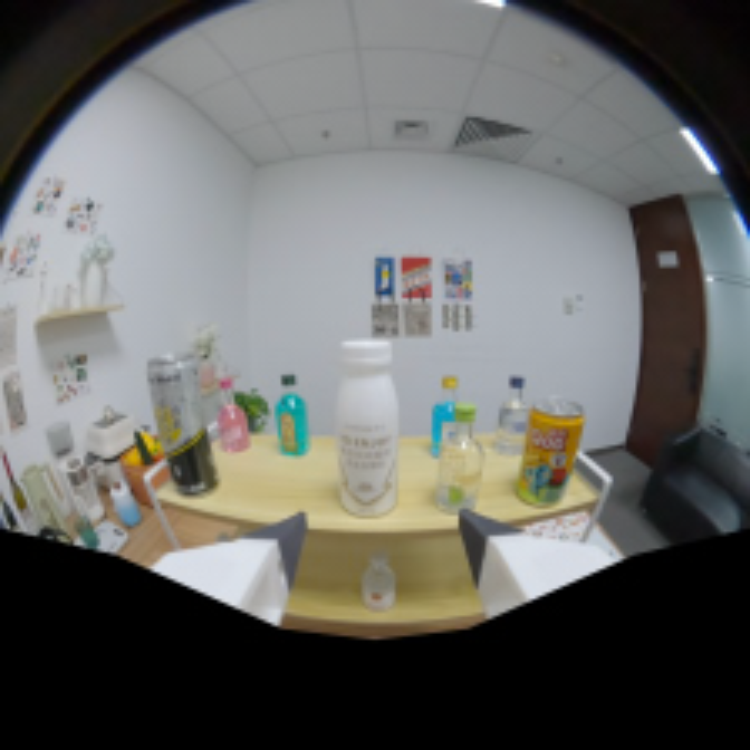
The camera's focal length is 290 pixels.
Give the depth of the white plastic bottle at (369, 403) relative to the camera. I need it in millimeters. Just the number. 216
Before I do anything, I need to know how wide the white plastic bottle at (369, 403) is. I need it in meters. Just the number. 0.047
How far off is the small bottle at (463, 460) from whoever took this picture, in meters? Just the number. 0.224
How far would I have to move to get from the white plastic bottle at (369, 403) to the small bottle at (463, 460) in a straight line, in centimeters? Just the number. 9.0
